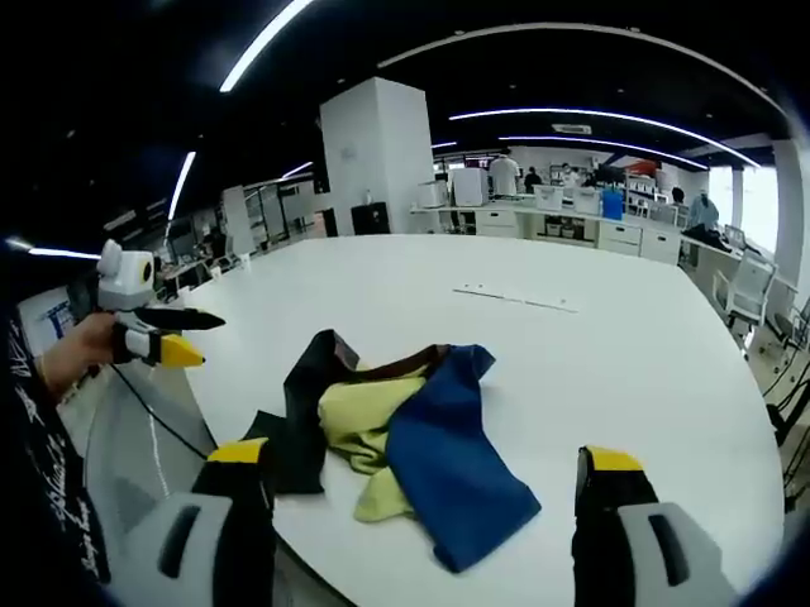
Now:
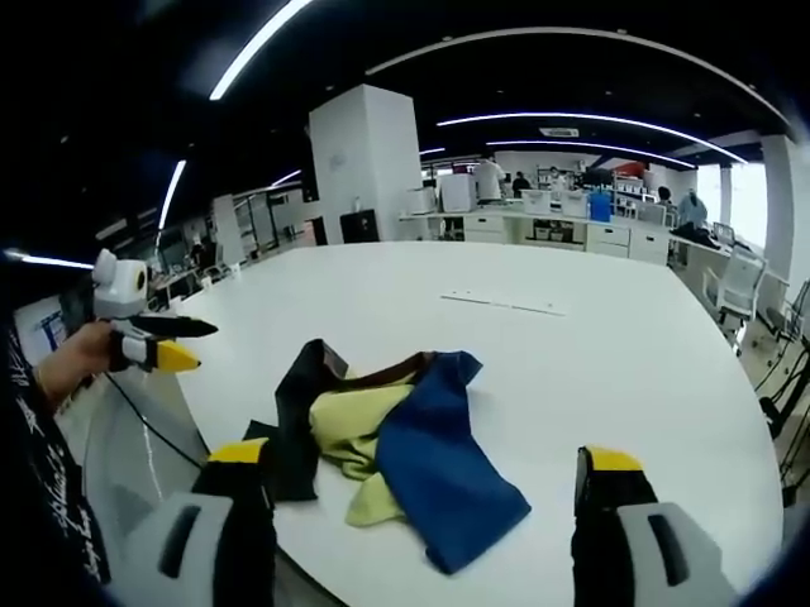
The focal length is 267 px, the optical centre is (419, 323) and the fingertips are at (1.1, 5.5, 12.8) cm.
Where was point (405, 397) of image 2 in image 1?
[417, 391]
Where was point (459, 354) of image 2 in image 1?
[473, 348]
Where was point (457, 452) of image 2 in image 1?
[468, 447]
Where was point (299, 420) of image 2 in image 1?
[308, 411]
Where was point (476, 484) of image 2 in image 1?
[486, 481]
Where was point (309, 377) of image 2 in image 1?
[319, 368]
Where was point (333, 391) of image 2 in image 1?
[343, 382]
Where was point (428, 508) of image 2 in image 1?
[437, 505]
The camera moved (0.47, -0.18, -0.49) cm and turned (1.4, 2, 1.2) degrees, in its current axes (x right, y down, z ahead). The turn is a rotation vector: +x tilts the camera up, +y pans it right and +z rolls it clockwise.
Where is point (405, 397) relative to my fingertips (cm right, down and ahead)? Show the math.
In image 1: (417, 391)
Lens distortion: small
Corrected for the turn = (417, 391) rotated by (-1.4, -2, -1.2) degrees = (409, 398)
Disparity in x = 409 - 405 = 4 px, too small to triangulate
Estimated depth ≈ 28.3 cm
Right of the camera ≈ -1.6 cm
Down from the camera ≈ 8.1 cm
From the fingertips = (right, down, depth) - fingertips = (-1.6, 8.1, 28.3) - (1.1, 5.5, 12.8) = (-2.7, 2.6, 15.5) cm
If I closed now, would that point be between the fingertips? no
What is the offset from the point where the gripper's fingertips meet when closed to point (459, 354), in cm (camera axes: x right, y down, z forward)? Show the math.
In image 1: (473, 348)
Lens distortion: small
Corrected for the turn = (473, 348) rotated by (-1.4, -2, -1.2) degrees = (464, 353)
Disparity in x = 464 - 459 = 5 px, too small to triangulate
Estimated depth ≈ 29.1 cm
Right of the camera = (x - centre x) · depth / focal length = (459 - 419) · 29.1 / 267 = 4.4 cm
Down from the camera = (y - centre y) · depth / focal length = (354 - 323) · 29.1 / 267 = 3.4 cm
From the fingertips = (right, down, depth) - fingertips = (4.4, 3.4, 29.1) - (1.1, 5.5, 12.8) = (3.3, -2.1, 16.3) cm
If I closed now, would that point be between the fingertips? no
